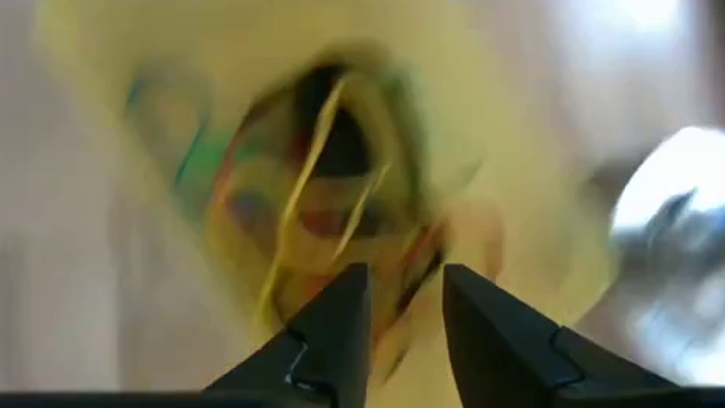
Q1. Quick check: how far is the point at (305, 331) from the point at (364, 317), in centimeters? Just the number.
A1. 1.5

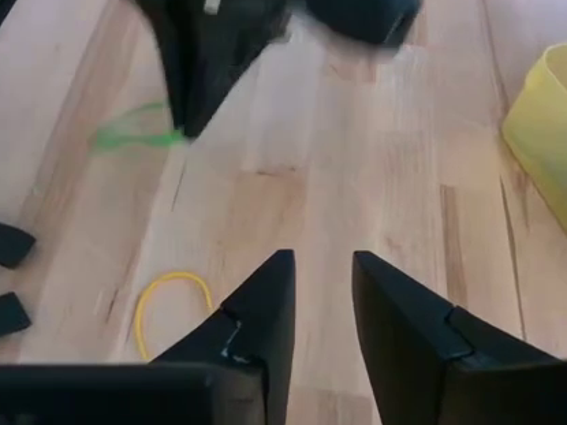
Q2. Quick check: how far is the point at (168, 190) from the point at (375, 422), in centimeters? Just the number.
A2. 17.1

